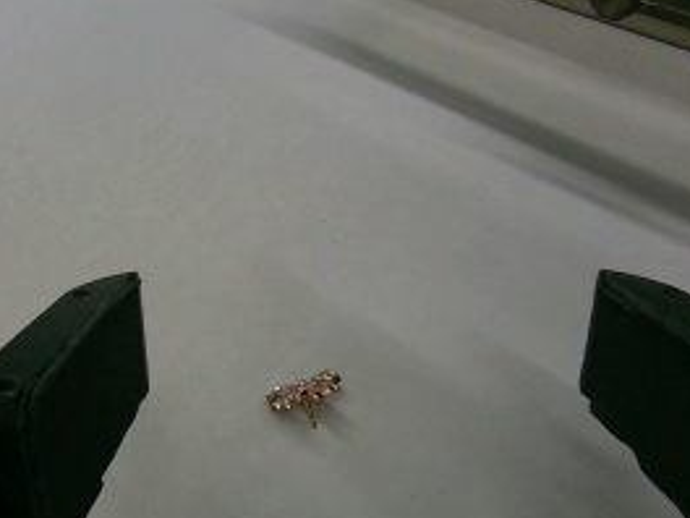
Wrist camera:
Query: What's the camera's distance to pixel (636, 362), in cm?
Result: 8.1 centimeters
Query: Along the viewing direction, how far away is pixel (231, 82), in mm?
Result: 187 millimeters
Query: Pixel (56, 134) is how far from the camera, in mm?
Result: 184 millimeters
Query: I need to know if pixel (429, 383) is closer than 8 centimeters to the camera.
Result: no
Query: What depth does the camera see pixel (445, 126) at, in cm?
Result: 16.4 centimeters
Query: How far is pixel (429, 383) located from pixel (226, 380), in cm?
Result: 4.6 centimeters
